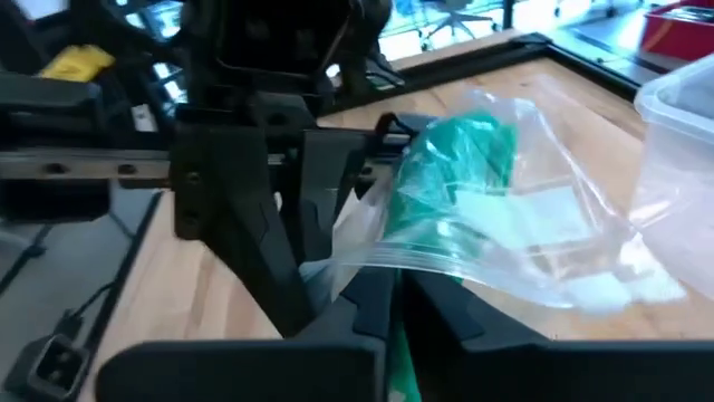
- What is the distance between the camera and the point at x=227, y=109? Tell me briefly.
- Depth: 139 millimeters.
- How far into the scene is the point at x=254, y=208, counting from the camera? Tell me briefly.
- Approximately 117 millimeters.
- Find the depth of the point at x=100, y=331. Tell me briefly.
- Looks like 390 millimeters.
- How much distance separates the camera from the point at x=321, y=306? Tell me briefly.
- 109 millimeters or so.
- For the log: distance between the point at x=254, y=208 and the point at x=321, y=306? Tell me briefly.
- Estimated: 38 millimeters.
- Depth ordering question: the point at x=602, y=332 in front of the point at x=8, y=182 relative to the camera?
- No.
